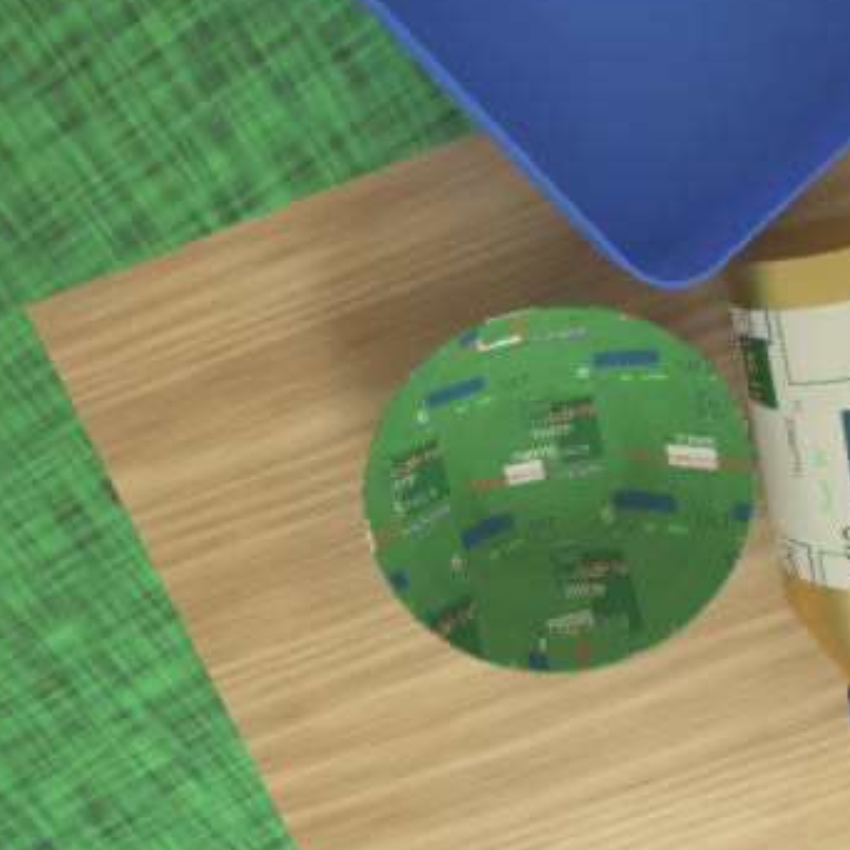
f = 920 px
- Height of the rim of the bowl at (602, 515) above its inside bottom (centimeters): 3.4
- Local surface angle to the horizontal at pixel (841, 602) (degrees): 42
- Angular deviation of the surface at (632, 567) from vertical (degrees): 47
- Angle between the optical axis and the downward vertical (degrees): 17
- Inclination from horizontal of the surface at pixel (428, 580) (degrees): 45
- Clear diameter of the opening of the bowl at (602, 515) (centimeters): 12.7
